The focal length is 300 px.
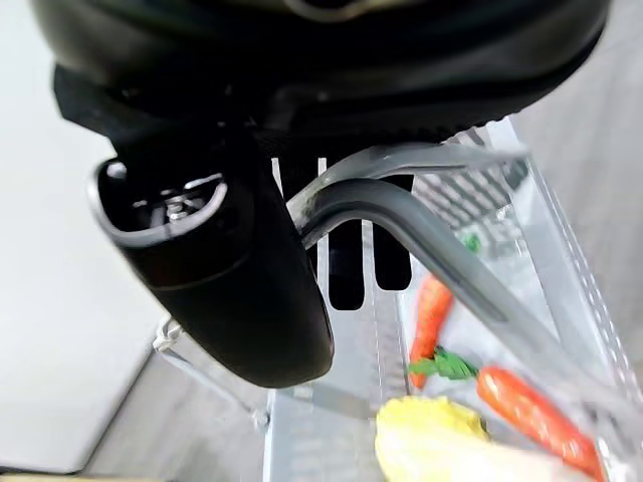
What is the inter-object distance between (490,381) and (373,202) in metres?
0.293

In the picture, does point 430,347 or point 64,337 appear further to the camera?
point 64,337

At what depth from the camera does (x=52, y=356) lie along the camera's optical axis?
1313mm

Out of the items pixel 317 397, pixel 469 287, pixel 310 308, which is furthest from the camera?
pixel 317 397

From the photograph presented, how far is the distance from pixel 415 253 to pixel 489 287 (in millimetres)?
25

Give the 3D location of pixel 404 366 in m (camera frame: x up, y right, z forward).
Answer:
(-0.154, 0.111, 0.402)

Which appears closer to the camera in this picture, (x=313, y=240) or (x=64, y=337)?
(x=313, y=240)

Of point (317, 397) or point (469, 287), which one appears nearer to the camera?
point (469, 287)

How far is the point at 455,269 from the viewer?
9.0 centimetres

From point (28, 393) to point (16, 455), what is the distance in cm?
29.6

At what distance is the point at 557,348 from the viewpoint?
0.157 m

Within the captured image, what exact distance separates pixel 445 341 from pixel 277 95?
0.381m

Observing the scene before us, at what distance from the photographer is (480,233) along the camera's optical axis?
14.02 inches

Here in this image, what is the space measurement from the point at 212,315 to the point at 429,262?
2.49 inches

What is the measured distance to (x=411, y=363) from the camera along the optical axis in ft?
1.265

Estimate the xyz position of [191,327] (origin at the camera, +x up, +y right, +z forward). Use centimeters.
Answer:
(-1.6, -2.6, 6.1)

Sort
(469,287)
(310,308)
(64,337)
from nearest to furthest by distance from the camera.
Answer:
(310,308), (469,287), (64,337)

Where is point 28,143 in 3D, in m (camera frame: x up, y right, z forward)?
(0.351, -0.961, 0.988)

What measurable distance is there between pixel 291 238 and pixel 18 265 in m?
1.491

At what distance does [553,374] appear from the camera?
17.8 centimetres

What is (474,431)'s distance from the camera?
0.928 feet

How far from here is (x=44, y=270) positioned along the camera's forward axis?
45.91 inches

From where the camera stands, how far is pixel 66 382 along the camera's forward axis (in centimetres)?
140.3
